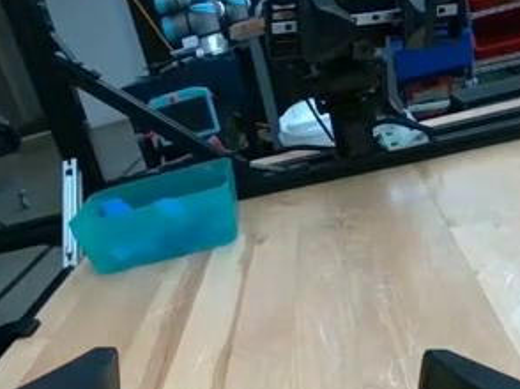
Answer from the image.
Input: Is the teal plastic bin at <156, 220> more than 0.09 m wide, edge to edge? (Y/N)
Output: Y
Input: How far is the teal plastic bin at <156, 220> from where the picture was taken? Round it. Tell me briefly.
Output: The depth of the teal plastic bin at <156, 220> is 62 cm.
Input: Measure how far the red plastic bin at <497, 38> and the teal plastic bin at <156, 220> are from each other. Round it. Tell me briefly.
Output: The red plastic bin at <497, 38> and the teal plastic bin at <156, 220> are 403 cm apart.
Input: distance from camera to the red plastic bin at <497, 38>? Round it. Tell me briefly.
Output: The red plastic bin at <497, 38> is at a depth of 383 cm.
